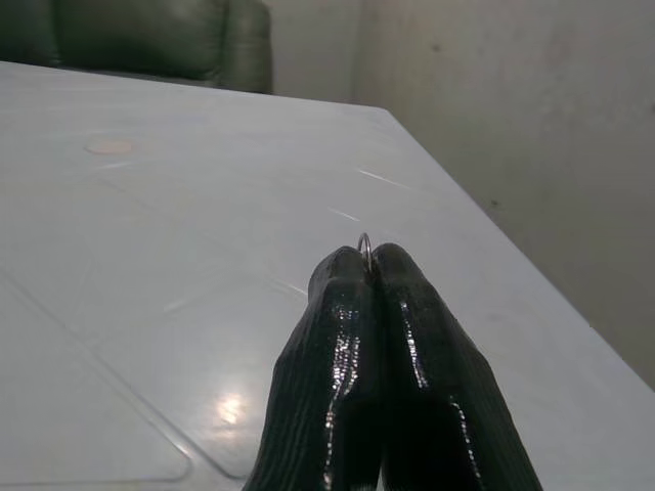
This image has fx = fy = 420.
At what distance from the camera does the point at (17, 177) appear? roughly 34.6 cm
Find the distance between the point at (553, 397) and the camera. roughly 19.4 cm
How far is the point at (401, 267) from where the picture was taken? roughly 8.6 cm
Estimate how far from the lens the point at (557, 417) is. roughly 18.4 cm
Which is nearer to us in this shot, the point at (87, 215) or the point at (463, 92)? the point at (87, 215)
Give me the range from the camera to the point at (292, 113). roughly 70.8 cm
How far is the point at (557, 417) from the point at (17, 177)? roughly 41.6 cm
